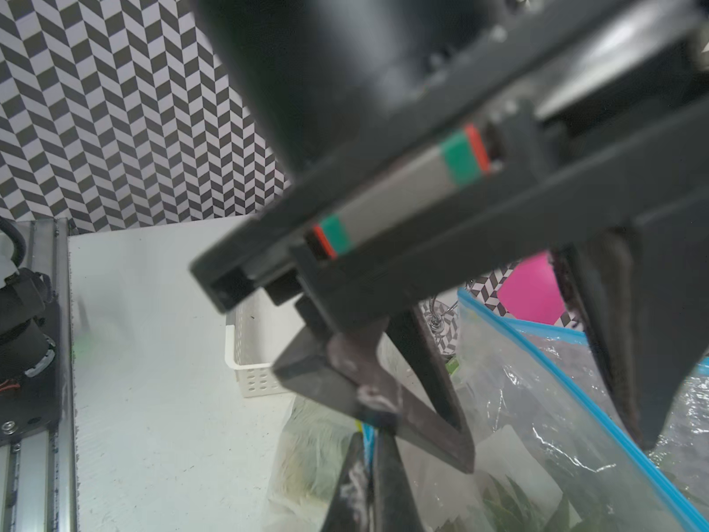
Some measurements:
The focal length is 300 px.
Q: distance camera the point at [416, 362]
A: 11.1 cm
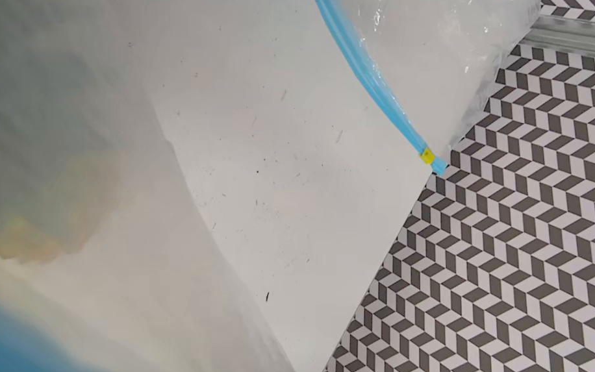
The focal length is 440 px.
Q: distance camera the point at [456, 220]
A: 71.4 cm
